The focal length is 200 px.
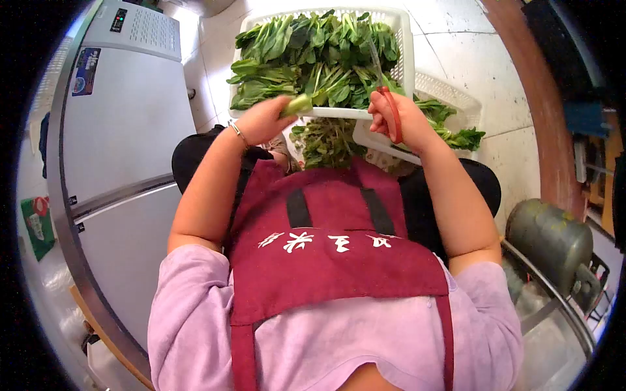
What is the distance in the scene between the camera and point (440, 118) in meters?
0.607

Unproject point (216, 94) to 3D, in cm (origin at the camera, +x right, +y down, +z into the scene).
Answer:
(-51.3, -52.0, 74.9)

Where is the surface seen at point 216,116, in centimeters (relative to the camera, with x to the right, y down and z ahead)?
(-50.7, -41.6, 78.7)

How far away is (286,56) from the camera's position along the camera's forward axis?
390 mm

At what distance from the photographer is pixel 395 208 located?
0.379m

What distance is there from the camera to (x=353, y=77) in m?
0.423

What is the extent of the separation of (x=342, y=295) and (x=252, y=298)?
0.079m

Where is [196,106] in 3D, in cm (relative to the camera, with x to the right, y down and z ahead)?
(-67.4, -51.2, 81.0)

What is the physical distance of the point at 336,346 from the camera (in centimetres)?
14.3

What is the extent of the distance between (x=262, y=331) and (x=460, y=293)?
207mm

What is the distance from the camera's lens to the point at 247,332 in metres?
0.129

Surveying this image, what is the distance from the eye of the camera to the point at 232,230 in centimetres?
29.2

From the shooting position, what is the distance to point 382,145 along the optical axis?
2.063 feet

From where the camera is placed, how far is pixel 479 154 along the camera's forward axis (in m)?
0.661

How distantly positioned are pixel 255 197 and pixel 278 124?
162 mm
